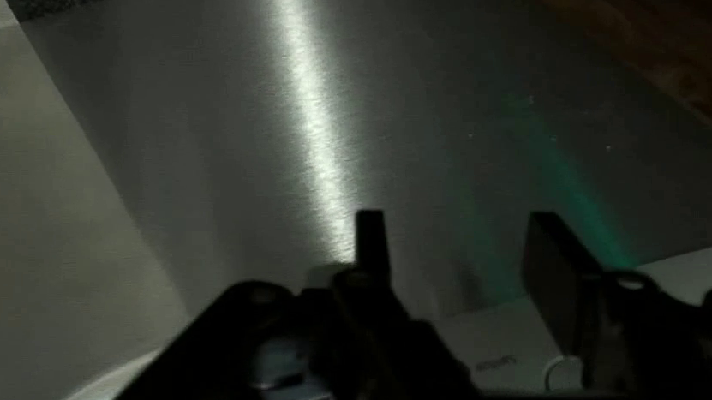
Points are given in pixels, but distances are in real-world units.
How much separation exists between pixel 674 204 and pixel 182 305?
0.813 ft

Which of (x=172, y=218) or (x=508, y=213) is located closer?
(x=508, y=213)

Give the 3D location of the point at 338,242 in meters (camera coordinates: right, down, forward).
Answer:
(-0.010, 0.023, 0.332)

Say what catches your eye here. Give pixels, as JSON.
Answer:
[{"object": "ring marking", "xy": [562, 373]}]

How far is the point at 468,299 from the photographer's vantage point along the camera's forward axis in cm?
28.7

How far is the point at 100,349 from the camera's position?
30.7 cm

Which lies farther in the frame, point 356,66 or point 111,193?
point 356,66

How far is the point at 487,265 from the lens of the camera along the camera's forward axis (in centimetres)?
30.0

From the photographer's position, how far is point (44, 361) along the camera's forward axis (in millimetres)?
309

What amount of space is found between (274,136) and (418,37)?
155 millimetres

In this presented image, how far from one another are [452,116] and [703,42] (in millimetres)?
189

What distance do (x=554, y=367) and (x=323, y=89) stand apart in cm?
28.6

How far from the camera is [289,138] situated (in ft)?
1.385

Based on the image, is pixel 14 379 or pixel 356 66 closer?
pixel 14 379

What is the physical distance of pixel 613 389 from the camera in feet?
0.357

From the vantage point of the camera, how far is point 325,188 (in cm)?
37.0

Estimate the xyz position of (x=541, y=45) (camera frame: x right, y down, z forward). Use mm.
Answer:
(132, -110, 449)

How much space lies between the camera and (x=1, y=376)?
1.004ft
